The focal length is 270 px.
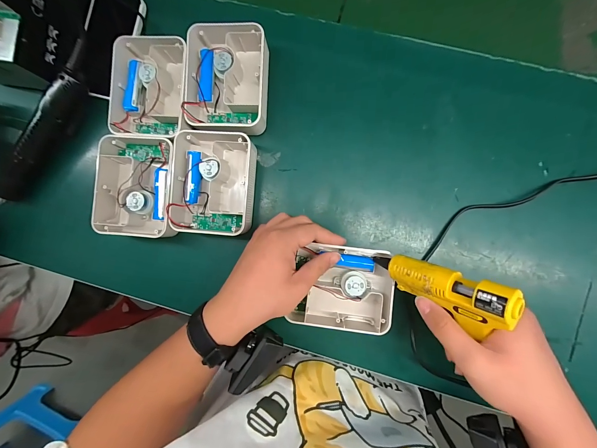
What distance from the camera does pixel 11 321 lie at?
1.635ft

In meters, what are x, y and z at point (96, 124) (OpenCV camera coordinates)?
(-0.297, -0.146, 0.398)

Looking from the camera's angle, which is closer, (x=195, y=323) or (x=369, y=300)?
(x=195, y=323)

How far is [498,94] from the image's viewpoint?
348 mm

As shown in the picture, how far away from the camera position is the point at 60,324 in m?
0.559

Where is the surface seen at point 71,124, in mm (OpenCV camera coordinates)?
(-314, -138, 374)

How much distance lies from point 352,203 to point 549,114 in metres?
0.273

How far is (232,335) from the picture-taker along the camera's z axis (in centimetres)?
26.8

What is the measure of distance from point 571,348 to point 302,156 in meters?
0.421

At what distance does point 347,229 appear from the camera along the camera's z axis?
364mm

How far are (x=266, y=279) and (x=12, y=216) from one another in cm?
41.1

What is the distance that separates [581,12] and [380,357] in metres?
0.530

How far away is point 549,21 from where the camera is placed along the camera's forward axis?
1.180 feet

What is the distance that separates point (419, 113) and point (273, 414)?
1.281 ft

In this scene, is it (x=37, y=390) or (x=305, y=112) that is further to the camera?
(x=37, y=390)

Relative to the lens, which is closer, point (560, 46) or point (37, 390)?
point (560, 46)

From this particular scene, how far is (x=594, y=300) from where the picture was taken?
340 mm

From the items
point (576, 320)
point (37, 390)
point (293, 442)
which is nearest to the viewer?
point (293, 442)

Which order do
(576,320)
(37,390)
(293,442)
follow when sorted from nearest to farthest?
(293,442) < (576,320) < (37,390)

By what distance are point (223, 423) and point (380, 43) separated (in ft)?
1.570

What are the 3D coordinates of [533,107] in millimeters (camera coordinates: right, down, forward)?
(301, -149, 347)

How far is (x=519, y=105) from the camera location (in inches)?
13.67

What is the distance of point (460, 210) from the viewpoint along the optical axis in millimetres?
353
